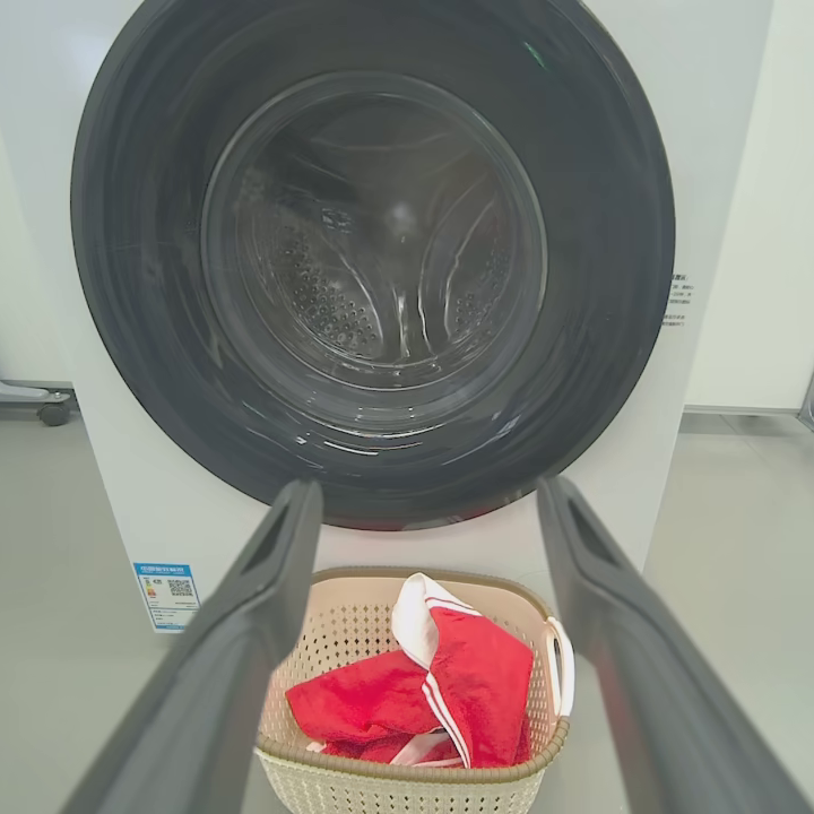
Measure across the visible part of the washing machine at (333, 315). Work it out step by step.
True size ~ 51.1 cm
Opposite edges: (58, 315), (700, 315)
Size in pixels = 700 - 58 = 642 px
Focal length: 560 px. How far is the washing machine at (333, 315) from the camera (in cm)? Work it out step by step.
Distance from the camera = focal length * true size / size in pixels = 560 * 51.1 / 642 = 44.6 cm
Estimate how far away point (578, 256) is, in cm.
40.4
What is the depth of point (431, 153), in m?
0.42
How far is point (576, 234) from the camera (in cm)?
39.9
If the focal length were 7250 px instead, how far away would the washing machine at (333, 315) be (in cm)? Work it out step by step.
Distance from the camera = focal length * true size / size in pixels = 7250 * 51.1 / 642 = 577.1 cm
